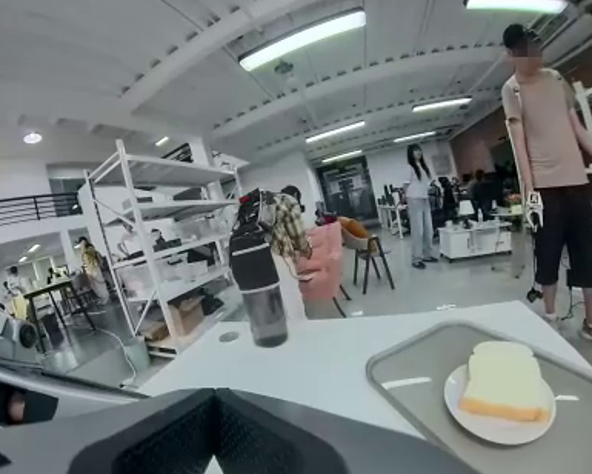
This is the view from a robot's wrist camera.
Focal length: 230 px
> Is the surface at (420, 222) set back farther from the camera than the surface at (186, 296)?
Yep
> Find the depth of the surface at (337, 173). Report lengths in m.
5.83 m
> What's farther from the viewpoint: the surface at (368, 219) or the surface at (168, 259)?
The surface at (368, 219)
